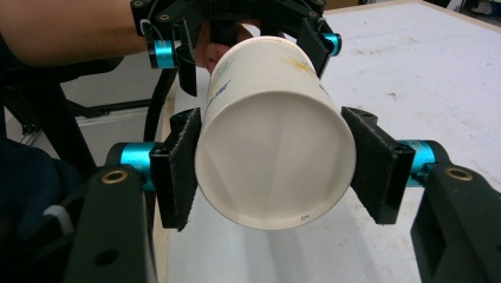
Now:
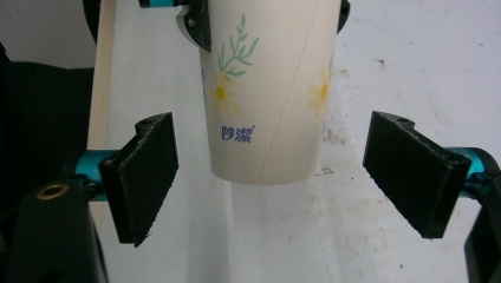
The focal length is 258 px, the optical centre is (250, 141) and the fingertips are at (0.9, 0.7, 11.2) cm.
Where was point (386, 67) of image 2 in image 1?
[399, 97]
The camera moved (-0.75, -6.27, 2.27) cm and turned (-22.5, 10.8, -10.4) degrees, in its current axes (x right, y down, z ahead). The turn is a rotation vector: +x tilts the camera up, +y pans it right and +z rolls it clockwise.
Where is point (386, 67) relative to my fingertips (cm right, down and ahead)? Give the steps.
Match in image 1: (399, 97)
Lens distortion: small
With the camera's turn undone = (399, 97) rotated by (22.5, -10.8, 10.4) degrees = (369, 16)
Parallax in y = 16 - 67 = -51 px
Pixels from centre = 16 - 141 = -125 px
Depth = (focal length * move down - pixels from centre * move ahead) / parallax = (258 * (-6.27) - (-125) * 2.27) / (-51) = (-1617.66 - (-283.75)) / (-51) = -1333.91 / (-51) = 26.2 cm
Right of the camera = (x - centre x) * depth / focal length = (386 - 250) * 26.2 / 258 = 13.8 cm
Down from the camera = (y - centre y) * depth / focal length = (67 - 141) * 26.2 / 258 = -7.5 cm
From the fingertips = (right, down, depth) - fingertips = (13.8, -7.5, 26.2) - (0.9, 0.7, 11.2) = (12.9, -8.2, 15.0) cm
Between the fingers? no
